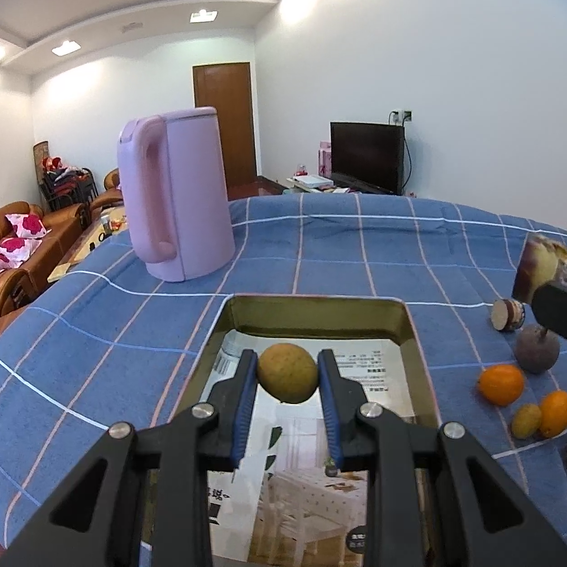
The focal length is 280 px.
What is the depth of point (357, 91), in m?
1.672
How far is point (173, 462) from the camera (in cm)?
5.4
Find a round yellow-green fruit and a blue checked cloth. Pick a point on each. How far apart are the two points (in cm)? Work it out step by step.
Round yellow-green fruit: pixel (285, 367), depth ≈ 10.3 cm
Blue checked cloth: pixel (109, 343), depth ≈ 23.8 cm
Difference in the image plane ≈ 18.3 cm
Depth difference = 23.8 - 10.3 = 13.5 cm
Total distance = √(difference in the image plane² + depth difference²) = √(18.3² + 13.5²) = 22.7 cm
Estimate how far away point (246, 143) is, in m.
3.844
